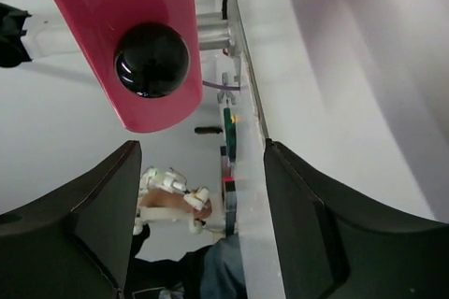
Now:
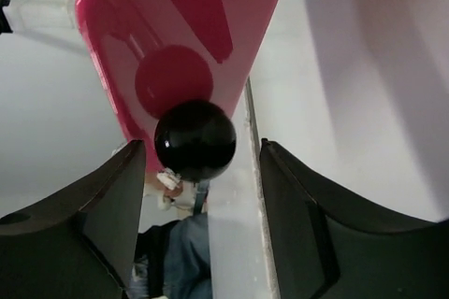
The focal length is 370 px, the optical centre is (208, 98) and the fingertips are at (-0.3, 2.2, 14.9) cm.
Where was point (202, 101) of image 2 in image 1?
[153, 23]
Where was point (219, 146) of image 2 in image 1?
[172, 66]
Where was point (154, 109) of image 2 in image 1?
[114, 40]
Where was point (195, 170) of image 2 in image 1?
[152, 82]
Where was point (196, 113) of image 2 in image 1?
[146, 28]
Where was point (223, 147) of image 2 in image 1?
[175, 67]
